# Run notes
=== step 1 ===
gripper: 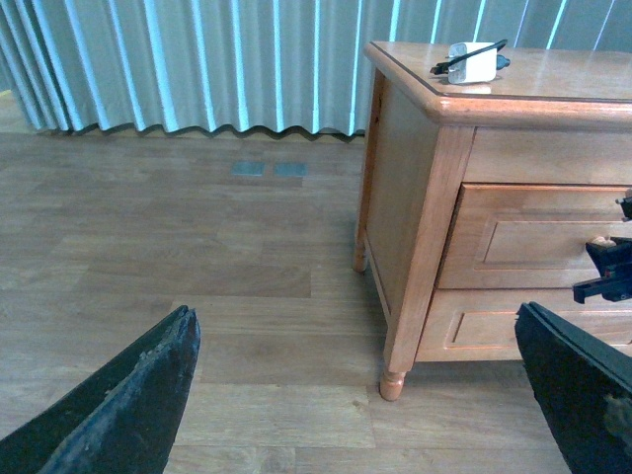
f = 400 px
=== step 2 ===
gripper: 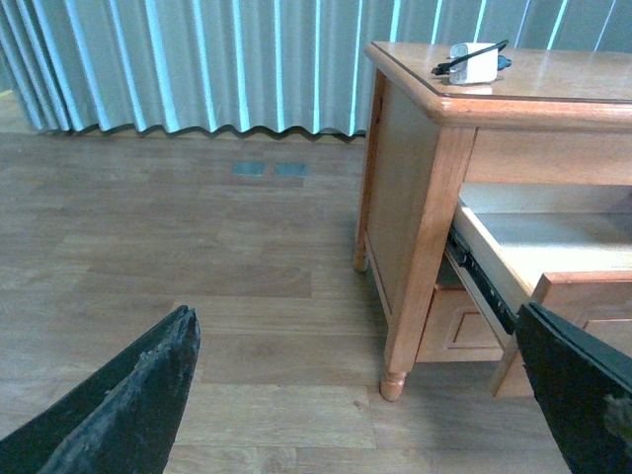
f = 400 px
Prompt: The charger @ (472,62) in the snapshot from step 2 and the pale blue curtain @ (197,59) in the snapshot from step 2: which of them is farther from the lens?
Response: The pale blue curtain.

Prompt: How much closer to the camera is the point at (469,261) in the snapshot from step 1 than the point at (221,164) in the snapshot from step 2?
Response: 104.3cm.

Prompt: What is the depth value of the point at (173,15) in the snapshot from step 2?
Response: 153.5cm.

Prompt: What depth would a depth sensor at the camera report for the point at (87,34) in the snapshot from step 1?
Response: 155.5cm.

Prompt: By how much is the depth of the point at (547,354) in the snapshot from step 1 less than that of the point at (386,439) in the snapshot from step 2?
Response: 53.2cm.

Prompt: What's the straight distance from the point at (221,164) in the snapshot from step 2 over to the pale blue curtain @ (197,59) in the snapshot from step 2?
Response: 47.4cm.

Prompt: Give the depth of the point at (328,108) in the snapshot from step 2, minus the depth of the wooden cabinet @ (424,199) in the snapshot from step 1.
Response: 137.0cm.

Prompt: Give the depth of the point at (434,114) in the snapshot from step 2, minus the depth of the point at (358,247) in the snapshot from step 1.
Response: -57.5cm.

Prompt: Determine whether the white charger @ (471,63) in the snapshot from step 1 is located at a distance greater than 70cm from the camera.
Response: Nope.

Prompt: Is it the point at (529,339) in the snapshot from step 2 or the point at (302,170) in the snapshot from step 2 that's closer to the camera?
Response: The point at (529,339) in the snapshot from step 2.

